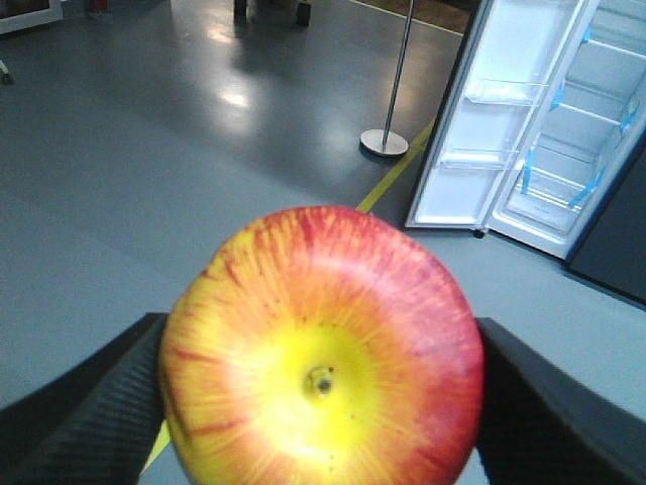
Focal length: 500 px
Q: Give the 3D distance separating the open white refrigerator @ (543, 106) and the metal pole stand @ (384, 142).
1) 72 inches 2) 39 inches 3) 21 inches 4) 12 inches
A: 2
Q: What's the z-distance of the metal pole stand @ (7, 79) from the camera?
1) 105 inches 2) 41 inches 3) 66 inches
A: 1
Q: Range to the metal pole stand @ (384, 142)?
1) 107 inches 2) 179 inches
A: 1
